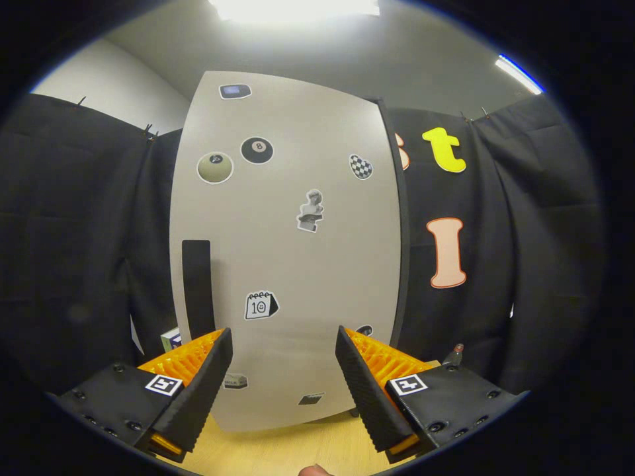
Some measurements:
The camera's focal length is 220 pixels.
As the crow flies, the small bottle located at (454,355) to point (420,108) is 135.4 centimetres.
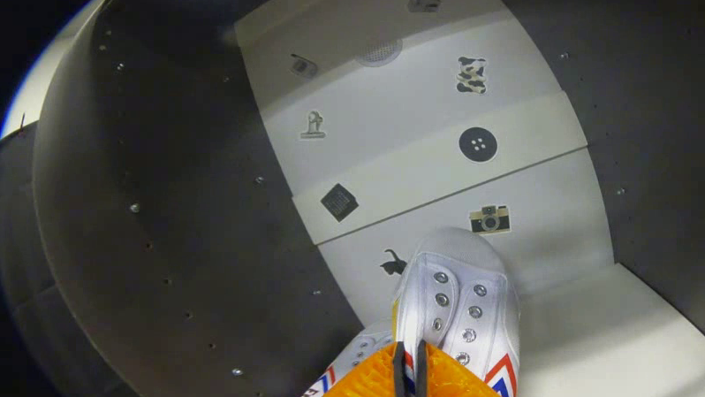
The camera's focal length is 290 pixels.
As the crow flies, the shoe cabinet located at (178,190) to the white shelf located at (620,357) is 39.2 centimetres.
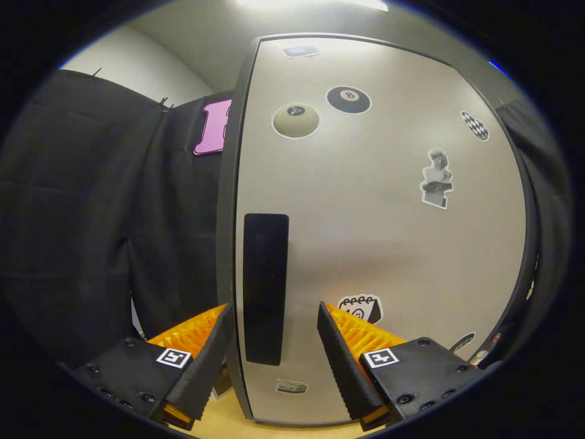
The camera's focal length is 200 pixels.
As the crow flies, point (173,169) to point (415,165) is 82.5 centimetres.
